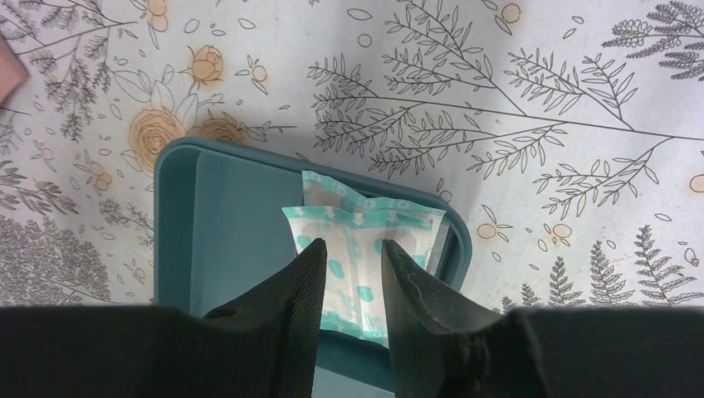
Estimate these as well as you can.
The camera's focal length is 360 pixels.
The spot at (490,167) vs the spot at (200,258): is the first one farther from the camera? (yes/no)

no

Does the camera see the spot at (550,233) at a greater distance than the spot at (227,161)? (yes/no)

no

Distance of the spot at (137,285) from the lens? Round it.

24 centimeters

